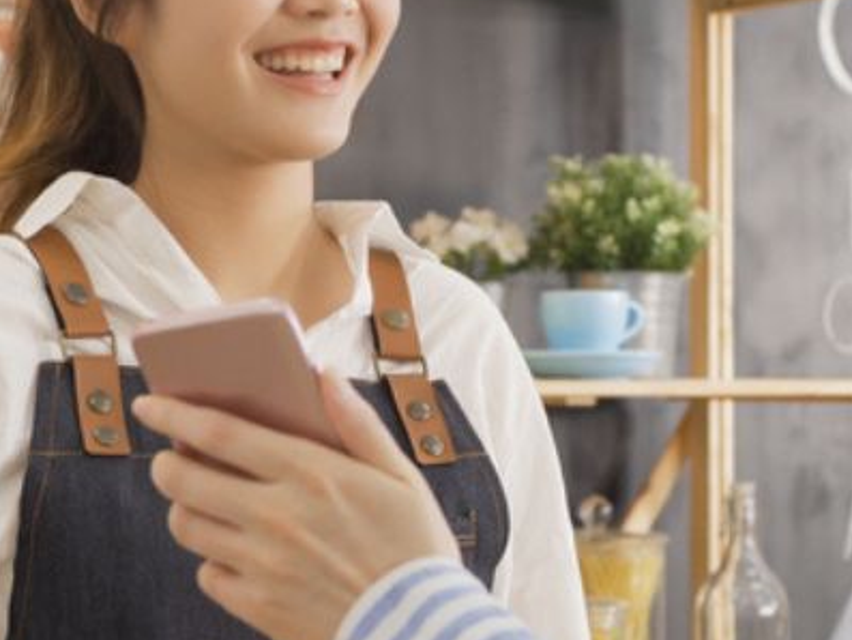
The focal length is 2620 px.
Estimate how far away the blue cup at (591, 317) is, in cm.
307.4
